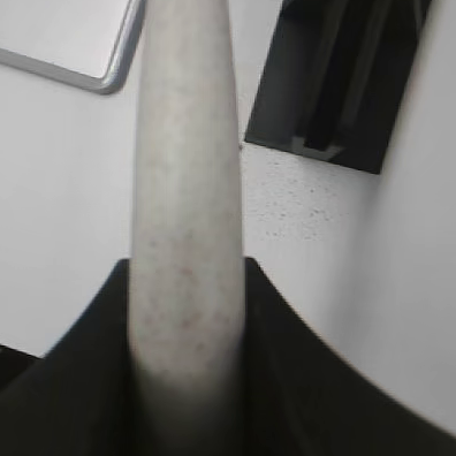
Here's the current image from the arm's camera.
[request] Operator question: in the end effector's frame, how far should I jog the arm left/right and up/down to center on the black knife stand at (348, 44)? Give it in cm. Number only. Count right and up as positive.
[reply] (6.1, 3.3)
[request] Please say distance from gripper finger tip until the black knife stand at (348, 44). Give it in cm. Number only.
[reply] 12.9
